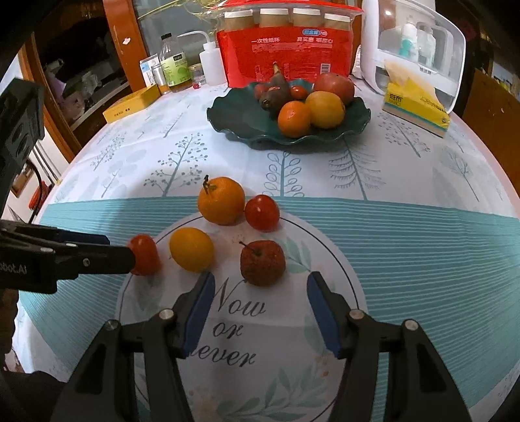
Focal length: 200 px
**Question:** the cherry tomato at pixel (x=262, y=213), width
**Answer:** About 2.7 cm

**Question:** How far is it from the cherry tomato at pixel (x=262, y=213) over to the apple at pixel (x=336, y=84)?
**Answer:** About 23.9 cm

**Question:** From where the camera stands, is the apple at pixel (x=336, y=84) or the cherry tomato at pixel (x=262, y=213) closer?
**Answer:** The cherry tomato

